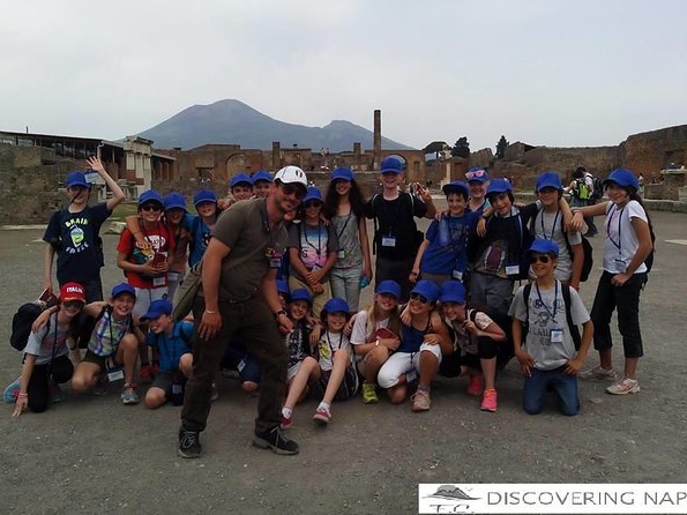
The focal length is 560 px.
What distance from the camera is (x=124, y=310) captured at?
4450 millimetres

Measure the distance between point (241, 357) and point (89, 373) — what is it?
1.17m

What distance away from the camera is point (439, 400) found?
434 centimetres

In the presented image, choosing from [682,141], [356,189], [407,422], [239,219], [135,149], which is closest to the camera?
[239,219]

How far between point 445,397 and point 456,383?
0.36m

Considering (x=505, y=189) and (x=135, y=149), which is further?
(x=135, y=149)

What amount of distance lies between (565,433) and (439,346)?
105 centimetres

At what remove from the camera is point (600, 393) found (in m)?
4.38

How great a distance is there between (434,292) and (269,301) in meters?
1.35

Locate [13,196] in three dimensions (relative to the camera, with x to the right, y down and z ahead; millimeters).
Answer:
(-11380, -2089, 19414)

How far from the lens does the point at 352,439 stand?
3670 millimetres

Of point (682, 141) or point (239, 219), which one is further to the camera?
point (682, 141)

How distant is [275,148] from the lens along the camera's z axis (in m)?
52.9

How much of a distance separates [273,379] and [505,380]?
85.1 inches

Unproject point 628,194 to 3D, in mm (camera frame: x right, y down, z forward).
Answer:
(2204, -486, 4364)

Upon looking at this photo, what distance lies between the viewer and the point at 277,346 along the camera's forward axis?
141 inches

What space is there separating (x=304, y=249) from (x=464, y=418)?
1.91 metres

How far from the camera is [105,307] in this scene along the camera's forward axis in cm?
453

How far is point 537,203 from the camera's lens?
4.74 meters

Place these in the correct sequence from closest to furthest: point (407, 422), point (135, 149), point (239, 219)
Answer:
point (239, 219) → point (407, 422) → point (135, 149)

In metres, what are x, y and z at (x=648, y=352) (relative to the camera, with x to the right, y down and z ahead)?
(2.88, 0.90, 5.33)

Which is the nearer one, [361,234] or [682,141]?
[361,234]

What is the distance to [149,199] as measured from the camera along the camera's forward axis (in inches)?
191
